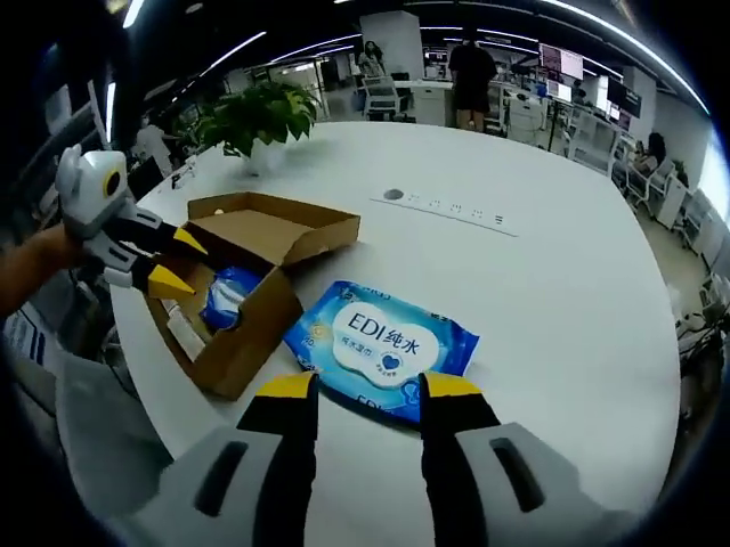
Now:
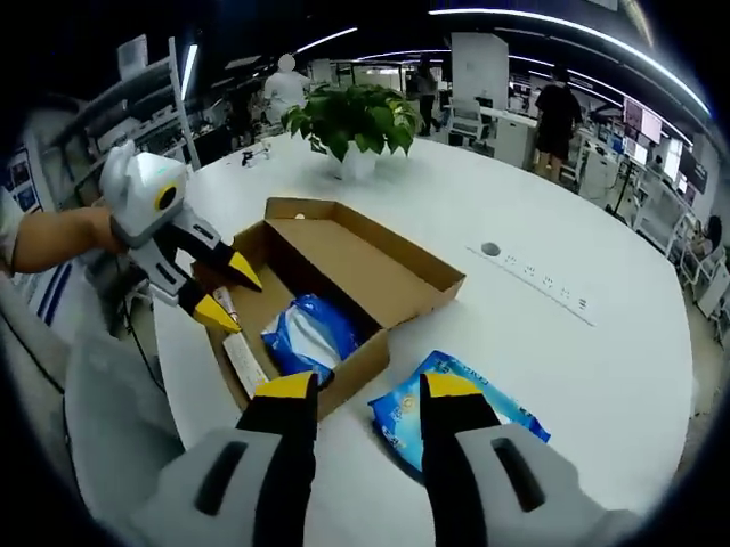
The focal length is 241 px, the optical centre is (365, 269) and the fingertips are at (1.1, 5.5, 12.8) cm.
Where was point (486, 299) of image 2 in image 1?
[390, 233]
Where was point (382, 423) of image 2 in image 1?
[297, 353]
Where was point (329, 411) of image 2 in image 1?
[261, 361]
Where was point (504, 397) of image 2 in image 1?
[410, 305]
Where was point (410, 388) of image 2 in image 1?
[316, 316]
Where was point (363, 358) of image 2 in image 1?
[266, 296]
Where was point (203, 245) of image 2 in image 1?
[148, 228]
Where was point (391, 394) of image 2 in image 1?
[299, 325]
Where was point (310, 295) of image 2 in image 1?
[230, 268]
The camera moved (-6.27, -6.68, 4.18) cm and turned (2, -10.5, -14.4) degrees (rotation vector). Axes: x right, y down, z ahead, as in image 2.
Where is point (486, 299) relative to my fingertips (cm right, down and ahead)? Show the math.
Match in image 1: (390, 233)
Lens distortion: too large to triangulate
Depth ~ 33.1 cm
Right of the camera ~ 18.4 cm
Down from the camera ~ 4.6 cm
From the fingertips = (right, down, depth) - fingertips = (18.4, 4.6, 33.1) - (1.1, 5.5, 12.8) = (17.3, -0.9, 20.3) cm
Would the fingertips close on that exact spot? no
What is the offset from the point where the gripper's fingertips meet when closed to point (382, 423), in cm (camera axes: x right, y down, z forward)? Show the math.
Match in image 1: (297, 353)
Lens distortion: too large to triangulate
Depth ~ 19.1 cm
Right of the camera ~ 1.6 cm
Down from the camera ~ 14.4 cm
From the fingertips = (right, down, depth) - fingertips = (1.6, 14.4, 19.1) - (1.1, 5.5, 12.8) = (0.5, 8.9, 6.3) cm
Would the fingertips close on that exact spot? no
